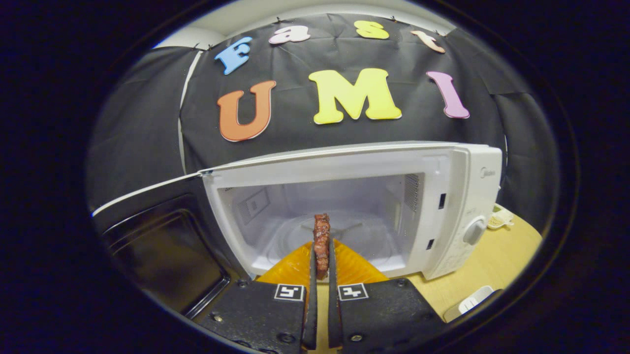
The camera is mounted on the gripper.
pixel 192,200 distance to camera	16.8 centimetres
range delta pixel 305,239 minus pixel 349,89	-18.7 centimetres
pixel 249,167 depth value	18.5 centimetres
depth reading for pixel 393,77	47.6 centimetres
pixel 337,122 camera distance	55.2 centimetres
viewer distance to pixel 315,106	54.7 centimetres
